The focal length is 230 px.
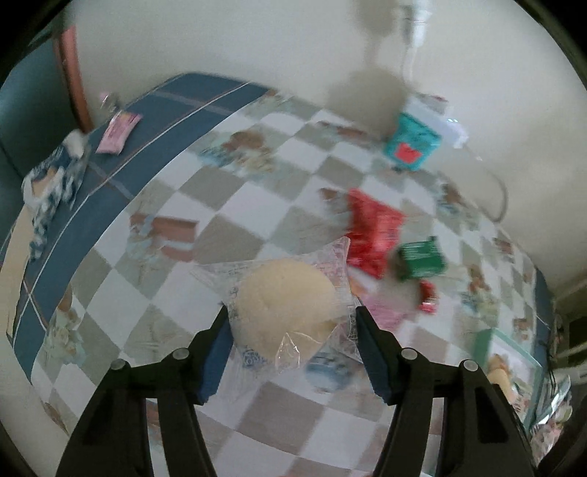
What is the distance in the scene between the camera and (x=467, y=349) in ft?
0.743

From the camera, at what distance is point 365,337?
3.72 inches

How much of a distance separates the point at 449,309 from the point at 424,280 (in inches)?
2.44

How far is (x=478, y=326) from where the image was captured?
24.6 centimetres

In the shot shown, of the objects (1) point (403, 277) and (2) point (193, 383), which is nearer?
(2) point (193, 383)

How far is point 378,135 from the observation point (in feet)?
1.268

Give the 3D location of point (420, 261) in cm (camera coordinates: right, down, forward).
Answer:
(15.4, 1.1, 24.0)

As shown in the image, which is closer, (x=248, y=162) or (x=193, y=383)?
(x=193, y=383)

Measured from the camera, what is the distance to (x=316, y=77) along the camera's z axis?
349 mm

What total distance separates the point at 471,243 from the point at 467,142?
19.7 centimetres

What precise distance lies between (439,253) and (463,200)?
0.229 metres

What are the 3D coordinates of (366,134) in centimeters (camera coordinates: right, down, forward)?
(14.4, -23.0, 37.9)

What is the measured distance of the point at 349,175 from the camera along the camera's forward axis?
0.313 m

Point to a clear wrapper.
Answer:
[286, 305]

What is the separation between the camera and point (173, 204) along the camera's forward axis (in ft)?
0.789

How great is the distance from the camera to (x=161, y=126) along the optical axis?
0.299 m

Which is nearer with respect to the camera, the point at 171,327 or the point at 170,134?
the point at 171,327

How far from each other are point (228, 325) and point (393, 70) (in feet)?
1.473
